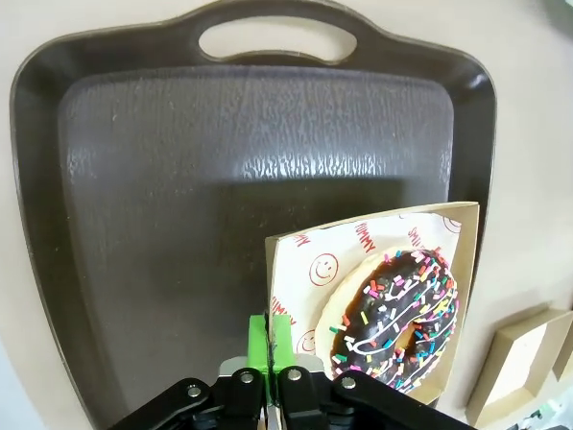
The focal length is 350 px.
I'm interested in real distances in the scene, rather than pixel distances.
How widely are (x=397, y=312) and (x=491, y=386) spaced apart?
251mm

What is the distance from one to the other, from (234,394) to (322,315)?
0.083 meters

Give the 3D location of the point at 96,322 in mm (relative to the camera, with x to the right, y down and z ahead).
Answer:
(-126, 71, 199)

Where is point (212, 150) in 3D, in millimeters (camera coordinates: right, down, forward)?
(-42, -37, 192)

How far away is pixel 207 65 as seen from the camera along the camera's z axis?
17.9cm

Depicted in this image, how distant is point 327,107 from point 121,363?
0.723ft

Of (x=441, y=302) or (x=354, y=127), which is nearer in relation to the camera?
(x=441, y=302)

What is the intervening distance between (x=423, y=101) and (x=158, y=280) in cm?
20.9

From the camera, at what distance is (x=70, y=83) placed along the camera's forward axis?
159 millimetres

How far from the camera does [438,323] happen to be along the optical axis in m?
0.179

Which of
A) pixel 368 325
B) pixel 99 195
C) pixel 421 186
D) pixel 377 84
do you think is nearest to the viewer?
pixel 368 325

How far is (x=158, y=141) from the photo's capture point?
183 mm

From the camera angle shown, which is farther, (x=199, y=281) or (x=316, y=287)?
(x=199, y=281)

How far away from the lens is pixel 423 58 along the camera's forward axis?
0.192 metres

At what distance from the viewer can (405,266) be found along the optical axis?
0.544 ft

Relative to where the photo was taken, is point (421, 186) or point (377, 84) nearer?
point (377, 84)

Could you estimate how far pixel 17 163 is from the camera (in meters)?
0.139

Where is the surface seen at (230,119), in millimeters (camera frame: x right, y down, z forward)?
(-31, -54, 190)

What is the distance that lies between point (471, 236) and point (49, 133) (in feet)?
0.825

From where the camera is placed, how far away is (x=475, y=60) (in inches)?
7.41

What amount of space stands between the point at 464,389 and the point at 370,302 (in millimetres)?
279

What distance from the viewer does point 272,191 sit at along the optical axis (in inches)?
8.14

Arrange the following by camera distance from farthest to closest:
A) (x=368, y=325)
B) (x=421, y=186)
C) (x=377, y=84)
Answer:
(x=421, y=186), (x=377, y=84), (x=368, y=325)
